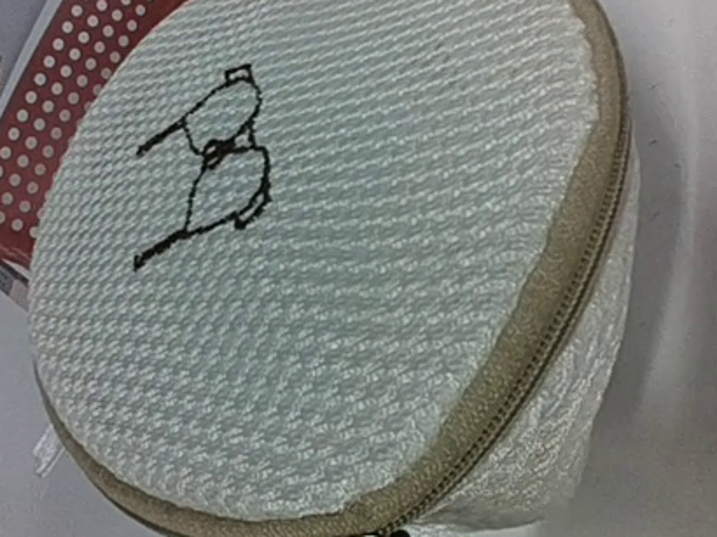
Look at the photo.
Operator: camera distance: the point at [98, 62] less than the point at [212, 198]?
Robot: no
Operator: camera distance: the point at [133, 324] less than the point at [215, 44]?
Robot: yes
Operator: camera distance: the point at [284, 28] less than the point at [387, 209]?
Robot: no
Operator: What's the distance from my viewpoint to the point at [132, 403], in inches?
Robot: 4.0 inches
